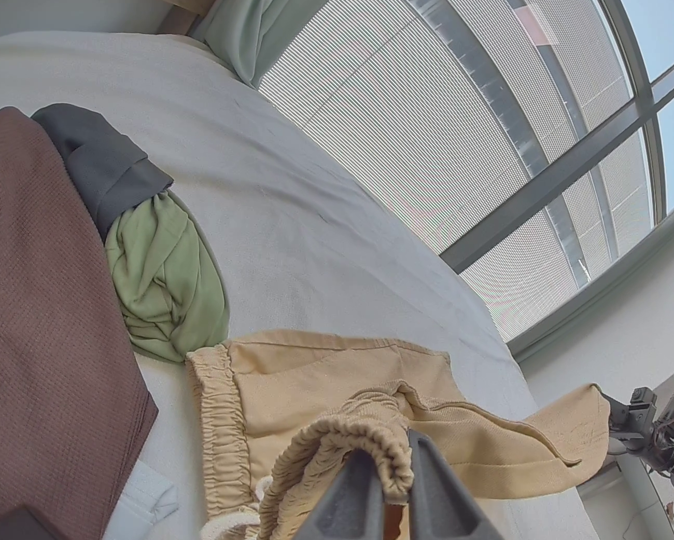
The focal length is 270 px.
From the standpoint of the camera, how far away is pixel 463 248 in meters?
1.405

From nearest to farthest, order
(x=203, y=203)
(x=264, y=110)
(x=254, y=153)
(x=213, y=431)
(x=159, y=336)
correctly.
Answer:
(x=213, y=431), (x=159, y=336), (x=203, y=203), (x=254, y=153), (x=264, y=110)

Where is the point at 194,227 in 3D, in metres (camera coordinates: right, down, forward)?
(-0.134, -0.040, 0.243)

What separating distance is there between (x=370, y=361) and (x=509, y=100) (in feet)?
4.505

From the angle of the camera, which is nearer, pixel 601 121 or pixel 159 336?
pixel 159 336

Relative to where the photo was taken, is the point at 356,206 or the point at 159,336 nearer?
the point at 159,336

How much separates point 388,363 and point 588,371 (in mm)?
2024

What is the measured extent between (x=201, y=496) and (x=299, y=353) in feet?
0.484

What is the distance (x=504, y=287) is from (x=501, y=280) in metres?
0.079

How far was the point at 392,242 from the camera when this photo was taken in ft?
2.714

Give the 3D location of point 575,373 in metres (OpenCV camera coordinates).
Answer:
(1.699, 0.735, 1.366)

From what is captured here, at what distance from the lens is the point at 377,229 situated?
79.5 centimetres

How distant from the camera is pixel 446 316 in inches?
28.32

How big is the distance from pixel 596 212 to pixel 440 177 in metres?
1.119

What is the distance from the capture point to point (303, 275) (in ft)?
1.201

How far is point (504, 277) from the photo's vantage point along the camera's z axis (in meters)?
1.469

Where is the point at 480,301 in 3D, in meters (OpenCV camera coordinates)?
(0.844, 0.181, 1.429)

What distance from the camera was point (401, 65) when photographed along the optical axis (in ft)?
3.025

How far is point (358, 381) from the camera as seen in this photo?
0.269 metres

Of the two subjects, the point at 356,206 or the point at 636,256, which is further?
the point at 636,256

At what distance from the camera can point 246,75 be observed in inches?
32.42

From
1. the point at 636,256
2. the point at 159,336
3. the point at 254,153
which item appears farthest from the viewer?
the point at 636,256

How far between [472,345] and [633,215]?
1.846 m
